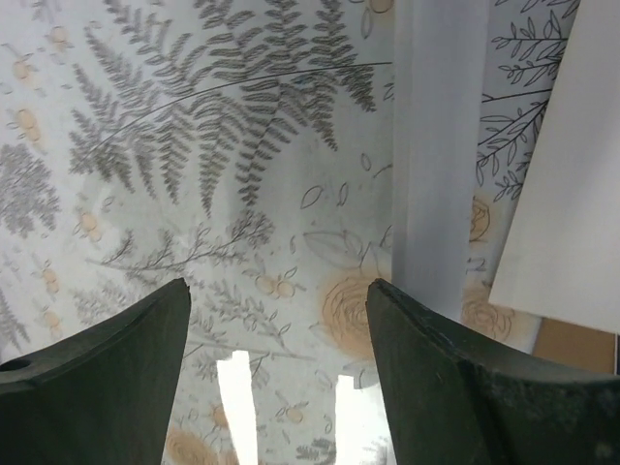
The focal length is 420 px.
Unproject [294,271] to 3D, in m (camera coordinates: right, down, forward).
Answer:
(-0.007, 0.017, 0.183)

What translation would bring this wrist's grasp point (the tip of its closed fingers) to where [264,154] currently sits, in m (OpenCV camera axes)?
(-0.006, -0.051, 0.018)

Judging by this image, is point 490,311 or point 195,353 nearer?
point 490,311

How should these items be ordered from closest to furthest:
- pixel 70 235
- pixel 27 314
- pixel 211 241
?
pixel 211 241, pixel 70 235, pixel 27 314

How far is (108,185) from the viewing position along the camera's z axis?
0.660 feet

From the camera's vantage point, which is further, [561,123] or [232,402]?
[232,402]

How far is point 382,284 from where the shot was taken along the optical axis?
0.448 ft

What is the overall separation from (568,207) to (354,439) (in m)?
0.145

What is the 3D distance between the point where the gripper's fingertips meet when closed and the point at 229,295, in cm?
6.1

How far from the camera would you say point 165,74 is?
0.551 ft

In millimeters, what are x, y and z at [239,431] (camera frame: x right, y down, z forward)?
(-41, 115, 238)

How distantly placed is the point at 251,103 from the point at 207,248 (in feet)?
0.235

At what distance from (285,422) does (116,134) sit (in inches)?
6.66

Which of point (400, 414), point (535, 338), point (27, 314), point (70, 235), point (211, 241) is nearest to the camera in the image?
point (400, 414)

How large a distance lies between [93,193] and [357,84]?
0.144 m

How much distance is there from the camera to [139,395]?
0.311 feet

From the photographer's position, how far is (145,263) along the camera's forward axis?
8.37 inches

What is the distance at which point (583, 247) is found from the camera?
0.139 m

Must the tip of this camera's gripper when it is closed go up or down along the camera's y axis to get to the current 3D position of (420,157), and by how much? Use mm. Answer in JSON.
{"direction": "up", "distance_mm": 44}

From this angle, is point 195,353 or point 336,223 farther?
point 195,353

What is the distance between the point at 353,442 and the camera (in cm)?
21.0

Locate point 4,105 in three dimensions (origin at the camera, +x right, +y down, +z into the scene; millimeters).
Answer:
(-159, -66, 205)

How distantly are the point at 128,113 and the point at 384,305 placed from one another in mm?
139

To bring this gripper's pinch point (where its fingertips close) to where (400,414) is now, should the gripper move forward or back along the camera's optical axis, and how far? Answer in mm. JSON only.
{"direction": "back", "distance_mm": 38}

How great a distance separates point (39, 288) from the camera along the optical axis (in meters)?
0.254

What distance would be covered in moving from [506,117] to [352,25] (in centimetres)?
5.7

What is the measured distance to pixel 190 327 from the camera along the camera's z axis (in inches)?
8.62
